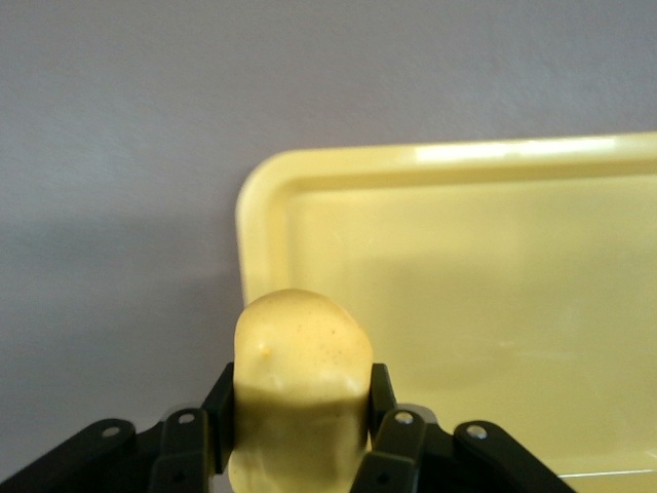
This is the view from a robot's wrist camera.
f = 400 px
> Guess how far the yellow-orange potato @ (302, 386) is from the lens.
12.2 cm from the camera.
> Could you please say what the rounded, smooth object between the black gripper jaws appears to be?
It appears to be a potato, or something shaped like one.
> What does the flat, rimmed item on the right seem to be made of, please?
Shiny plastic
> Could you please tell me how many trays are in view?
There is one tray in view.
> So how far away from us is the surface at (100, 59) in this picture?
Maybe 23.4 cm.
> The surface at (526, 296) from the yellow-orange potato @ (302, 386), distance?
Straight line: 19.7 cm.
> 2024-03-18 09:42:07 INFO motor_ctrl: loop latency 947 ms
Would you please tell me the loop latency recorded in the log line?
947 ms
